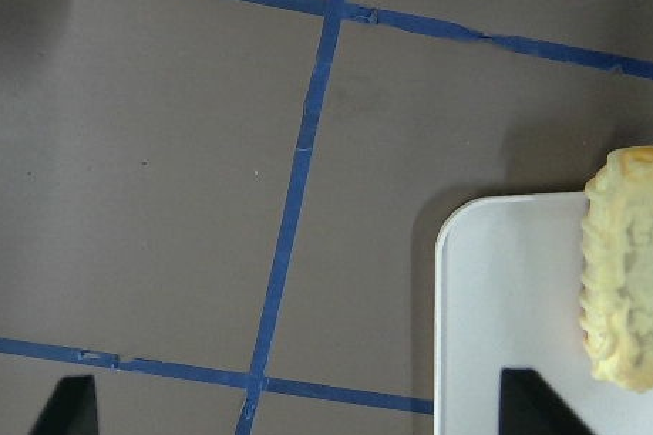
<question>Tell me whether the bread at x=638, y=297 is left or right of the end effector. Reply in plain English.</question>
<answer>Relative to the gripper, the bread at x=638, y=297 is on the right.</answer>
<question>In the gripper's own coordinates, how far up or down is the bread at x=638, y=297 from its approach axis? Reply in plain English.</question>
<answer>The up/down offset of the bread at x=638, y=297 from the tool axis, in the end effector's frame, is 5.1 centimeters down.</answer>
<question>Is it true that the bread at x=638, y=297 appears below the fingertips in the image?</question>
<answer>No.</answer>
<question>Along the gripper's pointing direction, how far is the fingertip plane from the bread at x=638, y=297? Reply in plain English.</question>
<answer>The gripper's remaining advance to be level with the bread at x=638, y=297 is 21.1 centimeters.</answer>
